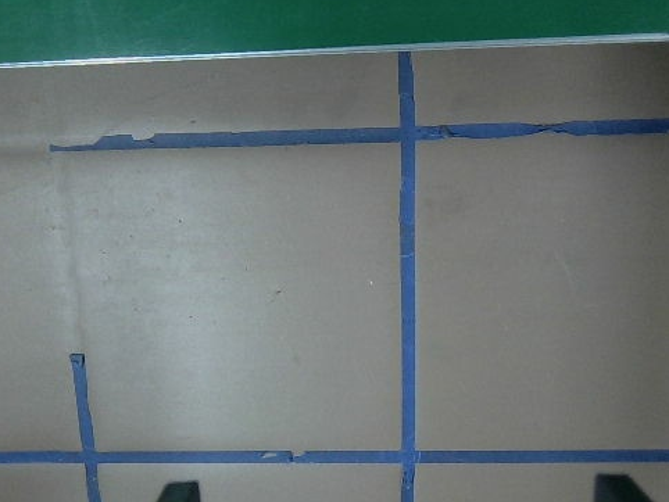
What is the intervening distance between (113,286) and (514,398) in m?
0.309

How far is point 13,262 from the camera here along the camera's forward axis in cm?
47.7

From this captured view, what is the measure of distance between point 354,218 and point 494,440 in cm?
20.0

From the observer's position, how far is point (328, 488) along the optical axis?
0.497 meters

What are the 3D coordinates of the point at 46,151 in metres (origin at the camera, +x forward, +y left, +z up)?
(0.460, 0.204, 0.070)

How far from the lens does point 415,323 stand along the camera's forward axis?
46.8 cm

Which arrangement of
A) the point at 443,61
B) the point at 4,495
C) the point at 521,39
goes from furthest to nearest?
the point at 4,495 > the point at 443,61 > the point at 521,39

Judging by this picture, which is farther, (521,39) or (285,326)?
(285,326)

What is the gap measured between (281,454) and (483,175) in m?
0.259

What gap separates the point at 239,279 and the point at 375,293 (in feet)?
0.327

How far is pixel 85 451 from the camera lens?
0.504m

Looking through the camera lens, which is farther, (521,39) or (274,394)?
(274,394)

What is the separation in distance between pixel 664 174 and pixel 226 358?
338 mm

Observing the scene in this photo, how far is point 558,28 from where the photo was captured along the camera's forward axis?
1.167 feet

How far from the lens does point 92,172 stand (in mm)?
461

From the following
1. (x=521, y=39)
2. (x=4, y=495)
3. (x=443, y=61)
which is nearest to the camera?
(x=521, y=39)

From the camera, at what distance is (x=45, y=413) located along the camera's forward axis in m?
0.499

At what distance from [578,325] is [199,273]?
0.911 ft

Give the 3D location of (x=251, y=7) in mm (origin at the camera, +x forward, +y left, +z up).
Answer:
(364, 46, 137)

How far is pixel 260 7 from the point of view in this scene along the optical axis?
14.34 inches

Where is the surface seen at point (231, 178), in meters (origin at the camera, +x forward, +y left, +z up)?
(0.456, 0.073, 0.051)

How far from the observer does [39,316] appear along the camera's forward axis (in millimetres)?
484

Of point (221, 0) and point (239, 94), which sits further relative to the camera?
point (239, 94)
